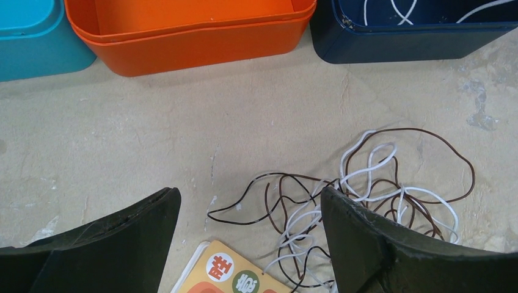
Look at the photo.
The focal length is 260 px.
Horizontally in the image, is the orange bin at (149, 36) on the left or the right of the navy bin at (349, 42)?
Left
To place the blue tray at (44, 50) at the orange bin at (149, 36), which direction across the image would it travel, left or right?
Right
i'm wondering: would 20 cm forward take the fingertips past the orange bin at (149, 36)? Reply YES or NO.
YES
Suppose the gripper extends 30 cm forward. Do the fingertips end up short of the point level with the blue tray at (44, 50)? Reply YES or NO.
NO
